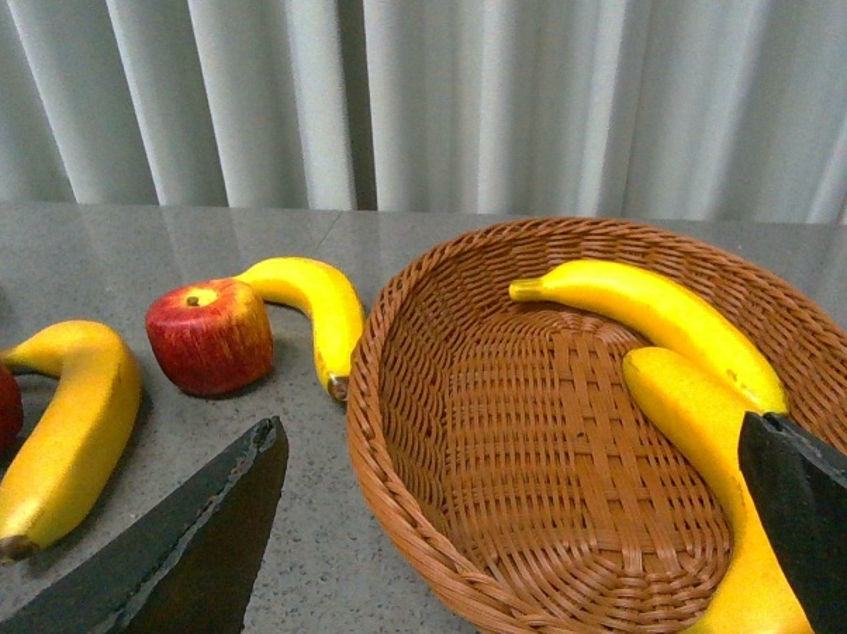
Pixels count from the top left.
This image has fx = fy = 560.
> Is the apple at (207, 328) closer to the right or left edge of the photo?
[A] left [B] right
A
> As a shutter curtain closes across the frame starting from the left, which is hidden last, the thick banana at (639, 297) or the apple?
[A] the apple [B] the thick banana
B
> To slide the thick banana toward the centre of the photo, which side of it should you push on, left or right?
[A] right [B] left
A
